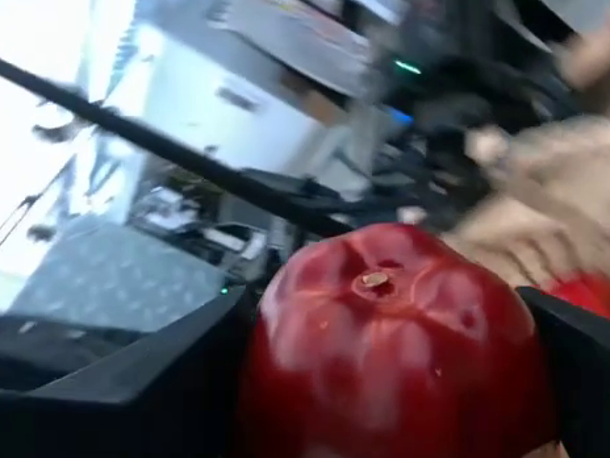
Which is closest to the camera between the fruit at (393, 345) and point (128, 255)? Use a full sentence.
Answer: Of the fruit at (393, 345) and point (128, 255), nearest the camera position is the fruit at (393, 345).
How far does point (40, 161) lie from the point of view of this shot? Use a full sentence.
Answer: The range from the camera to point (40, 161) is 4.12 m.
How far does point (546, 277) sit from the fruit at (393, 345)? Use a full sentence.
Answer: A straight line from the fruit at (393, 345) to point (546, 277) would be 0.41 m long.
i need the depth for point (72, 307)
Use a full sentence.
Answer: By my estimate, point (72, 307) is 2.13 m from the camera.
Distance, point (142, 24) to point (207, 204)? Tell me briefly.
Answer: Straight-line distance, point (142, 24) to point (207, 204): 2.03 m.
Tell me the distance between the camera and point (268, 75). Use a full sentence.
Answer: The scene depth at point (268, 75) is 4.88 m.
